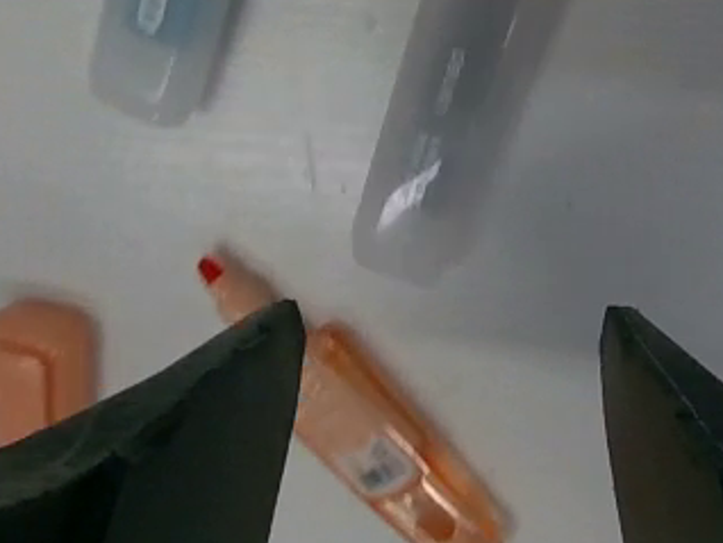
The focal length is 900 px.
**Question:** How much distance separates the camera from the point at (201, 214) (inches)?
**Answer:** 8.6

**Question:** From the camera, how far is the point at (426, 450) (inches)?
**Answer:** 9.1

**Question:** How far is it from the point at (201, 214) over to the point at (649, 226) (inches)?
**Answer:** 4.1

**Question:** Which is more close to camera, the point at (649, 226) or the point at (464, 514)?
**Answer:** point at (649, 226)

